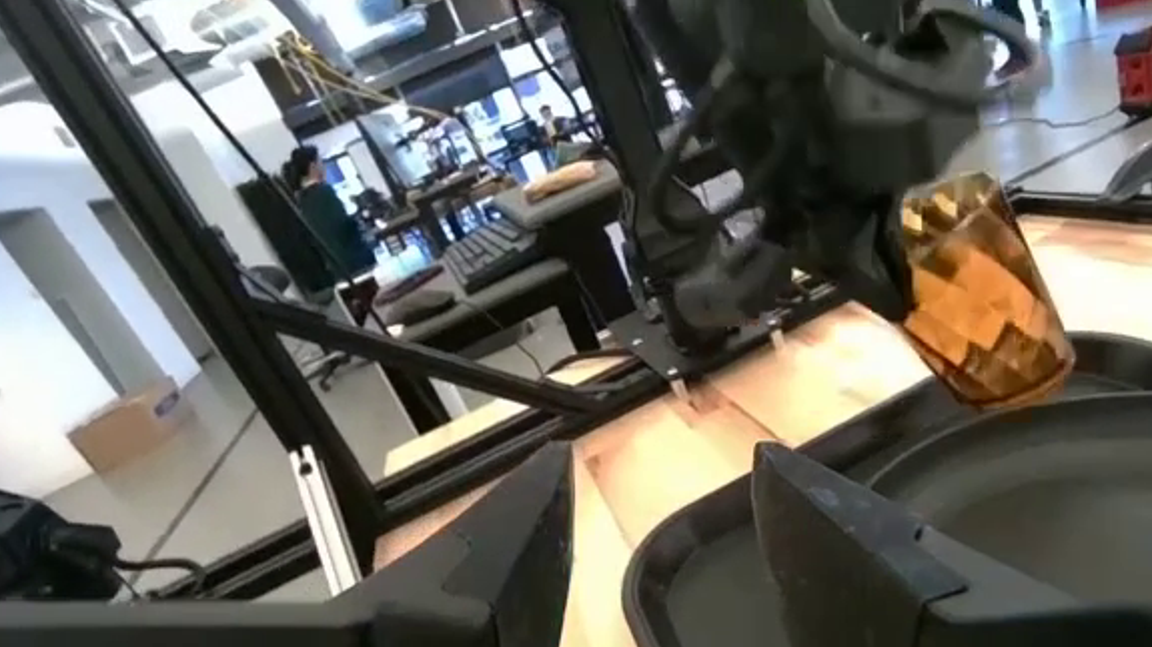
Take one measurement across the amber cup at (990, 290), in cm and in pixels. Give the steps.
Physical span: about 7.5 cm
Opposite edges: (905, 329), (1036, 270)
Apparent span = sqrt((1036 - 905)^2 + (329 - 270)^2) = 144 px
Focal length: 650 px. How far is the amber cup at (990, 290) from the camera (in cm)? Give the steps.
Distance = focal length * physical span / apparent span = 650 * 7.5 / 144 = 33.9 cm
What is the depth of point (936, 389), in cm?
43.5
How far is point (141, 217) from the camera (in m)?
0.475
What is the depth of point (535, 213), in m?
1.001
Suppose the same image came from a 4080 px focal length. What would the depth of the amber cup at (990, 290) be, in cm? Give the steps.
Distance = focal length * physical span / apparent span = 4080 * 7.5 / 144 = 212.5 cm
